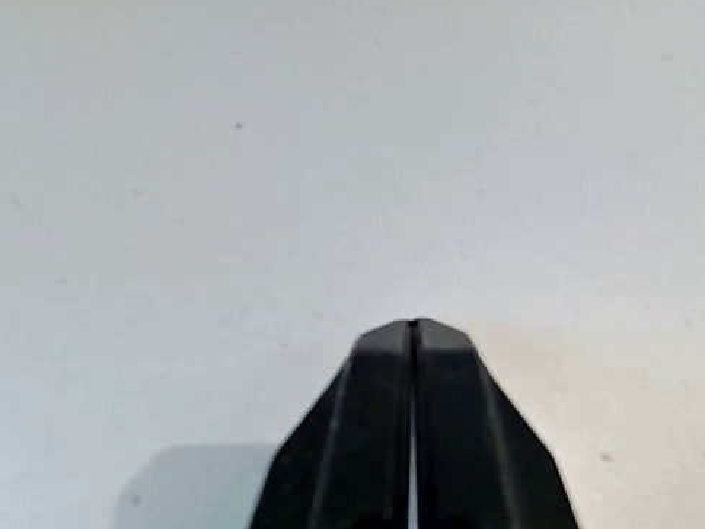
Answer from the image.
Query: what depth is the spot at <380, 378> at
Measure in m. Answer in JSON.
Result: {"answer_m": 0.072}
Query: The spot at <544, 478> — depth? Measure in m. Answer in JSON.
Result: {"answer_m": 0.056}
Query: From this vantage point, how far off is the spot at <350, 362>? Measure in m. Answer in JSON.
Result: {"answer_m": 0.077}
